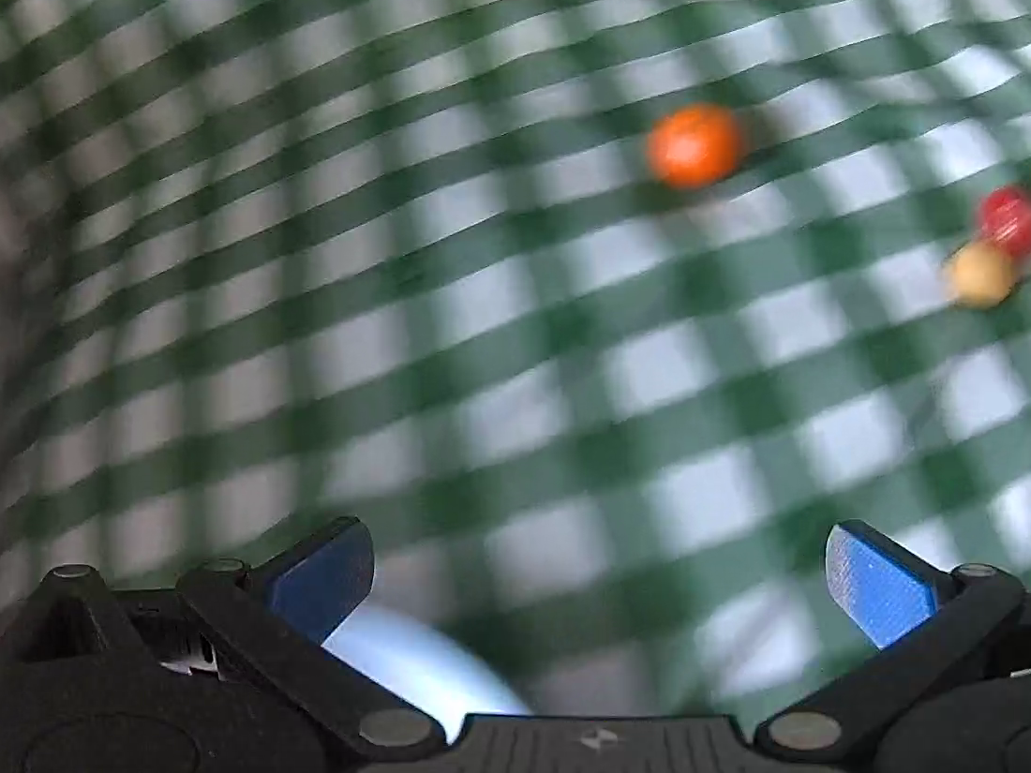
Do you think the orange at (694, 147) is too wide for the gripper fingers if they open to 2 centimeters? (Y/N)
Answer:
Y.
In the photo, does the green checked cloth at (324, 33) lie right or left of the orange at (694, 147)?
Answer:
left
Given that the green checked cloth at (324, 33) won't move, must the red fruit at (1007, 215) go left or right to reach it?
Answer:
left
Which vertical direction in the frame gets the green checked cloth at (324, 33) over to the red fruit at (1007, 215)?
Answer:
down
